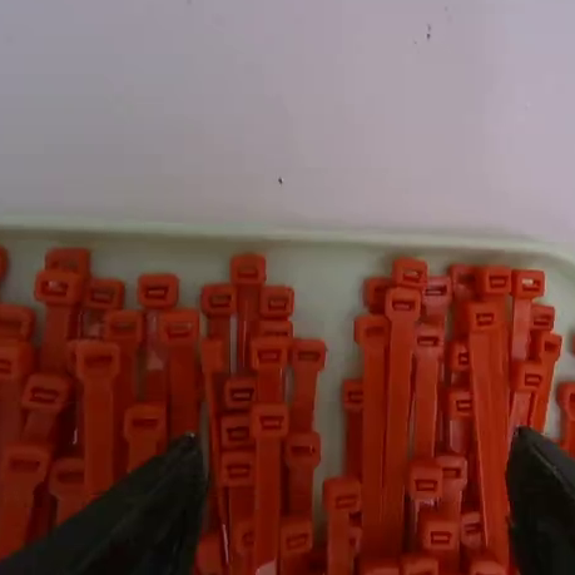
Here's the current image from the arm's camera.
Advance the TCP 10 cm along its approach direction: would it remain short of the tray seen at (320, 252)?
No
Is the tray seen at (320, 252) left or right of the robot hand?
Left
